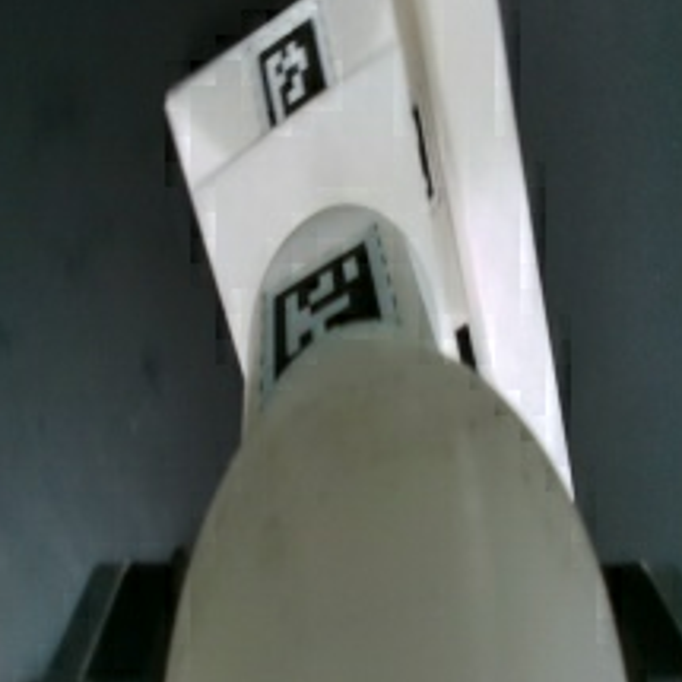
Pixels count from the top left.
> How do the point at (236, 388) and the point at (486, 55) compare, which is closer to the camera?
the point at (486, 55)
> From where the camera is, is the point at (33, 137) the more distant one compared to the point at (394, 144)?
yes
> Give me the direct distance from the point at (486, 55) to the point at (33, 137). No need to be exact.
0.16 metres
